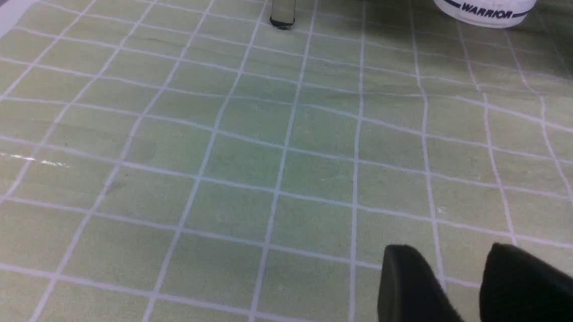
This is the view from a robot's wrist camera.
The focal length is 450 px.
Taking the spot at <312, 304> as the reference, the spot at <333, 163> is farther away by 7.2cm.
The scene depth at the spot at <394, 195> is 28.7cm.
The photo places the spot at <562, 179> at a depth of 31.7cm.
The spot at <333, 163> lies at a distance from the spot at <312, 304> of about 10.2cm.
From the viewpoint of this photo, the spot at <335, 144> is 31.3cm away.
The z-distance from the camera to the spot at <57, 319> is 20.4cm.
